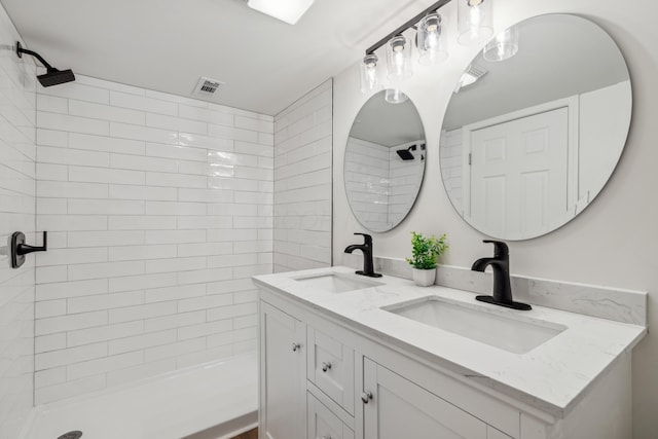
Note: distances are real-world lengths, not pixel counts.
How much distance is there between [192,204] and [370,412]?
2.12 m

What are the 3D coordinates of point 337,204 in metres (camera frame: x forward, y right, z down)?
(2.10, 0.06, -0.10)

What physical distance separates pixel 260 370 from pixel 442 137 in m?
1.48

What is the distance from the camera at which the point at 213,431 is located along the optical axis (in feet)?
6.01

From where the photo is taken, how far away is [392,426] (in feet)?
2.80

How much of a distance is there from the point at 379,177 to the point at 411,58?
0.62 meters

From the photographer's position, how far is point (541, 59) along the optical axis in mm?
1099

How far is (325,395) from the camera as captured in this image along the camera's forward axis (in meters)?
1.12

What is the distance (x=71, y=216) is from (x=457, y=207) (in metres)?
2.39

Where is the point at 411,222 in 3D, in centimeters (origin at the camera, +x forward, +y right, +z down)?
(158, 42, 2)

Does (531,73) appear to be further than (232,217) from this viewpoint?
No

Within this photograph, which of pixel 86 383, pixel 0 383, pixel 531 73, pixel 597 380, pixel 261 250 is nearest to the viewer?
pixel 597 380

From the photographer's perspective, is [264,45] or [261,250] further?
[261,250]

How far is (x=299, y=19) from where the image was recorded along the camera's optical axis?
5.05 ft

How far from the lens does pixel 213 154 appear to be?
2.61m

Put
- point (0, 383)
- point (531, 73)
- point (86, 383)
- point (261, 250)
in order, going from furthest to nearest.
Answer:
point (261, 250)
point (86, 383)
point (0, 383)
point (531, 73)

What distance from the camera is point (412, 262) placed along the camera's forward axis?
1410 mm

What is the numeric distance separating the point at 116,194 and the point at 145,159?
1.06ft

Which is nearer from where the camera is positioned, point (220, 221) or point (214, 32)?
point (214, 32)

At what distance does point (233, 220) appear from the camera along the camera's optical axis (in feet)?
8.84

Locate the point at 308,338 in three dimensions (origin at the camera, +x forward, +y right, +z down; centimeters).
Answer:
(122, -8, 47)

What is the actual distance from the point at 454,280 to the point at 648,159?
2.37 feet

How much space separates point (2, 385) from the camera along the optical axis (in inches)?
56.3
